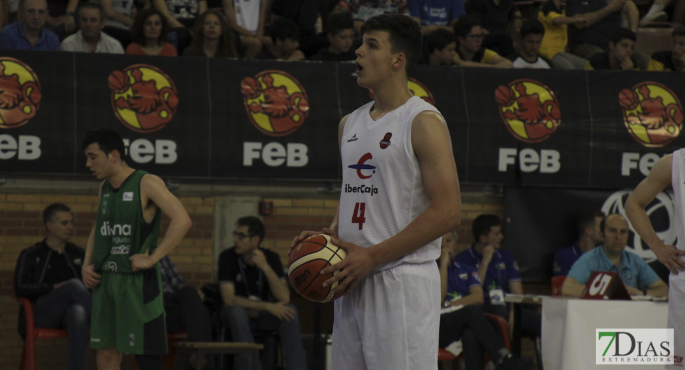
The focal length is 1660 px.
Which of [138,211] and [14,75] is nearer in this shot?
[138,211]

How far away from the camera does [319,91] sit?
17311mm

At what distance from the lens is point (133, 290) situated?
11.6 meters

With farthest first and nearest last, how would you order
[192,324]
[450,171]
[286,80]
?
[286,80]
[192,324]
[450,171]

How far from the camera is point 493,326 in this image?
15.9 meters

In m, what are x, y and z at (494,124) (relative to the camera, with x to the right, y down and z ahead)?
(1.62, -0.65, 17.80)

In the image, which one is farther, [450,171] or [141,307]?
[141,307]

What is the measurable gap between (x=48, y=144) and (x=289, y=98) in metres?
2.60

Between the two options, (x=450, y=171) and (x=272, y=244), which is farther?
(x=272, y=244)

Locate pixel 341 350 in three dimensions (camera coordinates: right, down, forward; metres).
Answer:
(0.00, 0.64, 6.44)

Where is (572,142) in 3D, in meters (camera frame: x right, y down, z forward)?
(2.49, -0.46, 18.02)

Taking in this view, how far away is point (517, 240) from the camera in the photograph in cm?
1802

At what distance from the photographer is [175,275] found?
15.6 m

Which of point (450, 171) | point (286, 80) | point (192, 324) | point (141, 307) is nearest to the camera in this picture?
point (450, 171)

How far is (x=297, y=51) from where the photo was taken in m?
18.6

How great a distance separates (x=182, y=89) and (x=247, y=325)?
292 cm

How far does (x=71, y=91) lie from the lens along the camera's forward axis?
16354mm

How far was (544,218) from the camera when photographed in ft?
59.6

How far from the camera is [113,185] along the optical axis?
11.9 metres

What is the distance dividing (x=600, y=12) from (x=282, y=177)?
6657 millimetres

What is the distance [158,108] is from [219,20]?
4.99ft

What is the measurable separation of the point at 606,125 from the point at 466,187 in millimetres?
1665

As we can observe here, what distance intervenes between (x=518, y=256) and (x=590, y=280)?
4.57m
